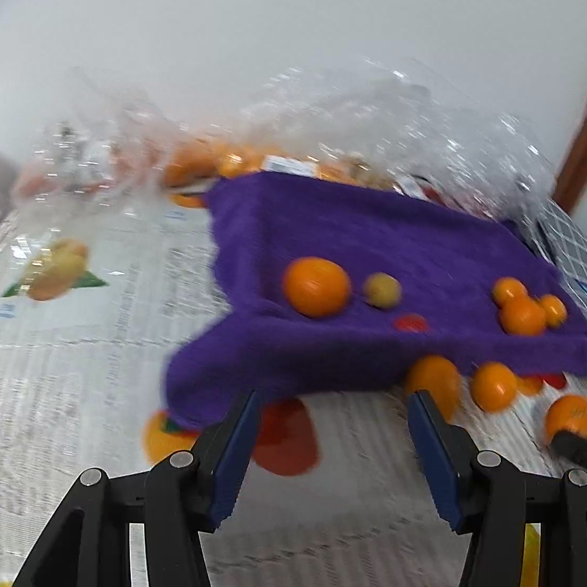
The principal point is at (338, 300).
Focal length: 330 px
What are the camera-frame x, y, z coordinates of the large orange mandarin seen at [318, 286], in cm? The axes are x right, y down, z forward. -1.0, -1.5, 19.3
